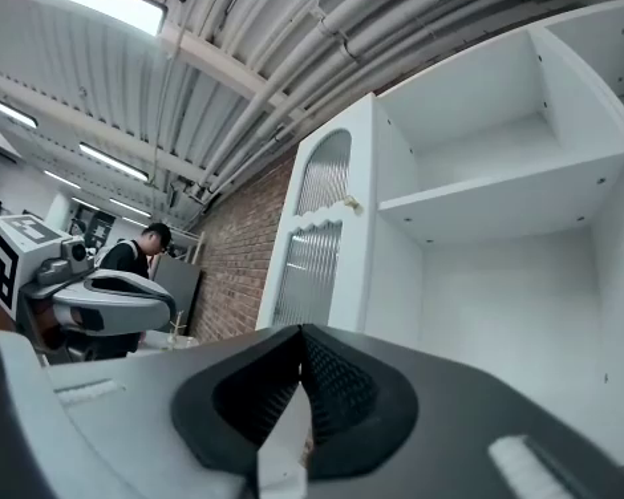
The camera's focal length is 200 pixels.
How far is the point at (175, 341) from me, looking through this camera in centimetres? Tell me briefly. Approximately 136.0cm.
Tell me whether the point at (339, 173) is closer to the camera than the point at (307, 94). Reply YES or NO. YES
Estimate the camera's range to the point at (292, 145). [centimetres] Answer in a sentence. I'd say 147.8cm.
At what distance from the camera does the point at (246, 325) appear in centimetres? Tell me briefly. Somewhere near 118.7cm.
